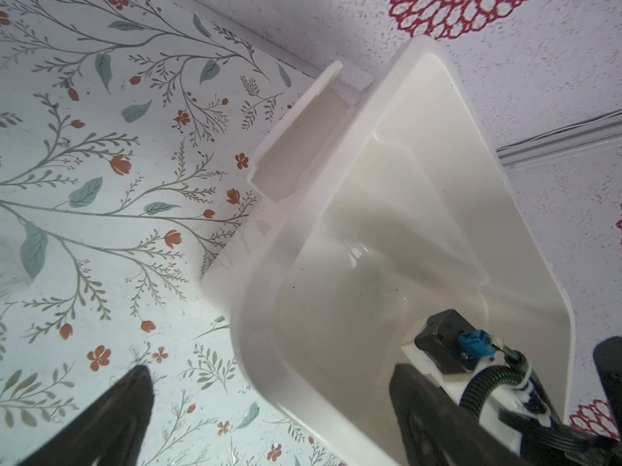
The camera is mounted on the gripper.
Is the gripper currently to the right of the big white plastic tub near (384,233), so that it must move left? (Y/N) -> N
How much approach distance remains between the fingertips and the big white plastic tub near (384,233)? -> 247 mm
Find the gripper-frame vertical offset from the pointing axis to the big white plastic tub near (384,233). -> down by 72 mm
